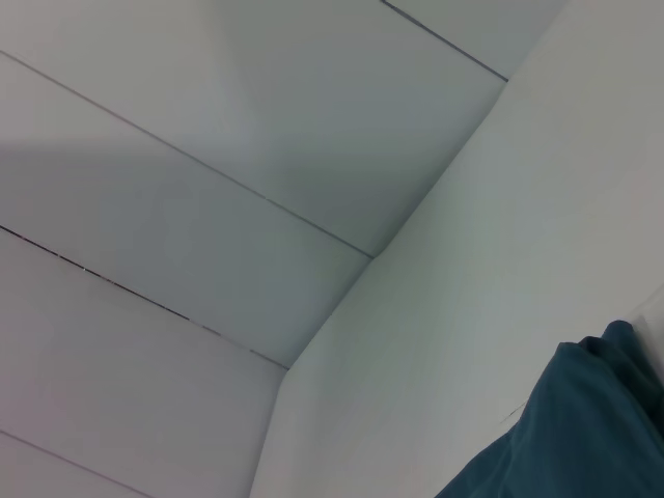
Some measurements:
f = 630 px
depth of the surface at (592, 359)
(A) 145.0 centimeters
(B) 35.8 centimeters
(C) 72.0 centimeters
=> (B)
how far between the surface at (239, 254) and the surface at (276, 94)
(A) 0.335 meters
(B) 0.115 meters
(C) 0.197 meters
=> (A)
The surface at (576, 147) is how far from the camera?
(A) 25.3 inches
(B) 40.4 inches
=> (A)
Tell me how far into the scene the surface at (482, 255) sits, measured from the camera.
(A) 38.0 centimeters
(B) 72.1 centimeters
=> (B)
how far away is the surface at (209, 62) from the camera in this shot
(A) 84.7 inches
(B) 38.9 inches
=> (B)
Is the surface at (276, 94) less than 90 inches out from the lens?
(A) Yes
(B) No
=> (A)
